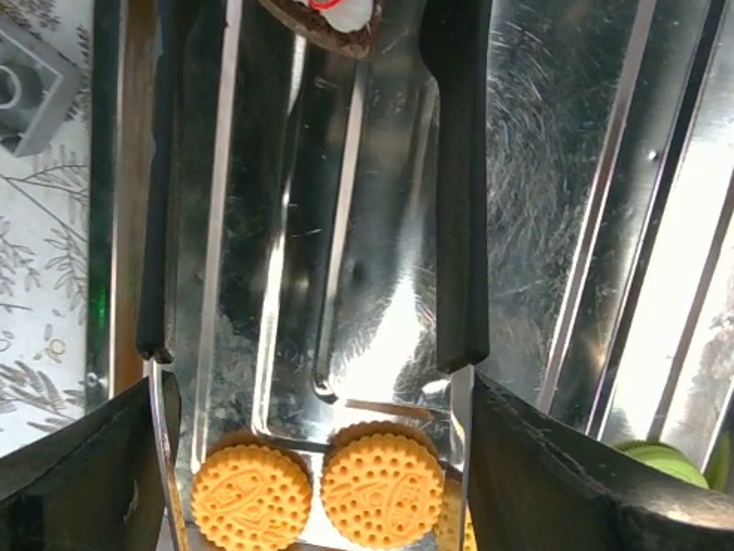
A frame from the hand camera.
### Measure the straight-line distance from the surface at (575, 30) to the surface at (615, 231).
2.7 in.

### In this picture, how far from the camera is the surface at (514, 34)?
8.4 in.

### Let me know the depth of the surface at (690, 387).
9.6 in.

